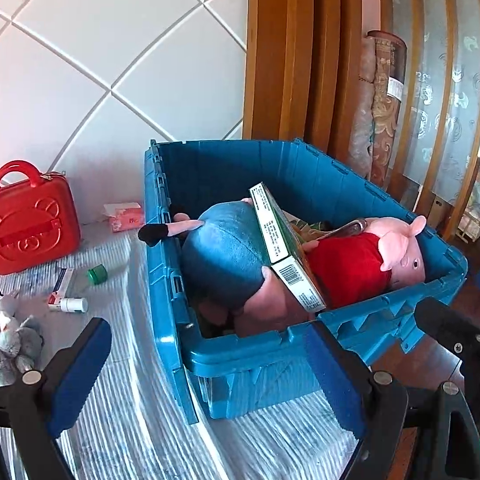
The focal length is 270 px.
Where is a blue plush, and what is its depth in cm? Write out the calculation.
Position in the image: (223, 255)
Opposite edges: (202, 292), (255, 214)
Size in pixels = √((255 − 202)² + (292 − 214)²) = 94 px
True size ≈ 9.6 cm
Depth = focal length × true size / size in pixels = 270 × 9.6 / 94 = 27.6 cm
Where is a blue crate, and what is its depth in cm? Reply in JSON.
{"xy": [197, 168], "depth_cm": 66.7}
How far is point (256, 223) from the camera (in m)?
0.268
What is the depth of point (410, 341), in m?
0.290
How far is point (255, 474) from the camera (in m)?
0.300
